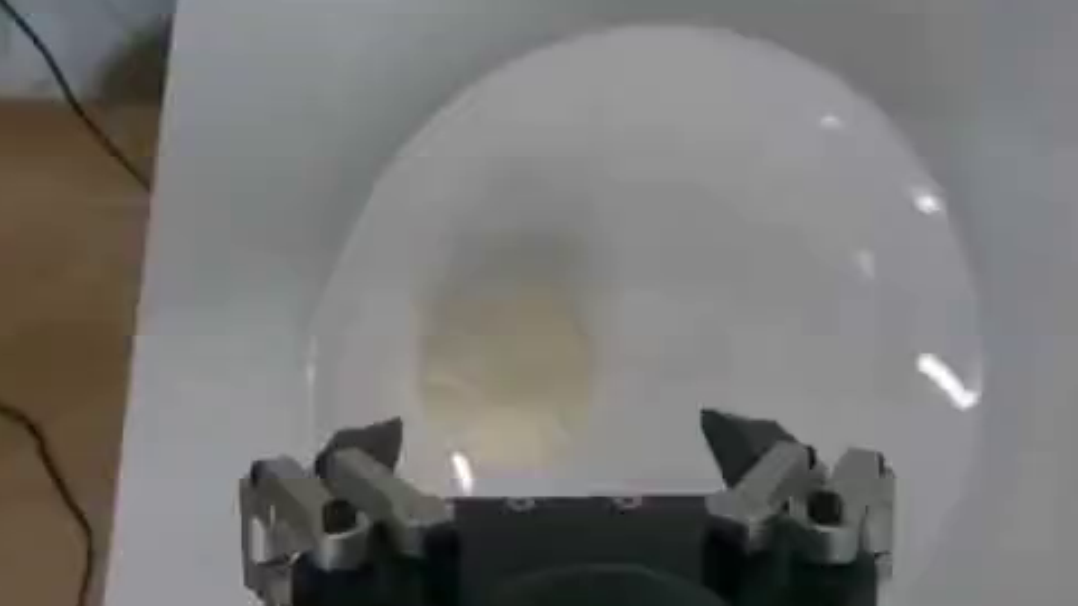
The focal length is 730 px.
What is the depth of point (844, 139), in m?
0.322
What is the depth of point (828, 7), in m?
0.341
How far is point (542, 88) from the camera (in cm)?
30.0
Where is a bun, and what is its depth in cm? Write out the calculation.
Location: (506, 354)
Endpoints: (506, 282), (506, 466)
Size in pixels = 466 - 282 = 184 px
Physical size: about 8.3 cm
Depth = focal length * physical size / size in pixels = 730 * 8.3 / 184 = 32.9 cm
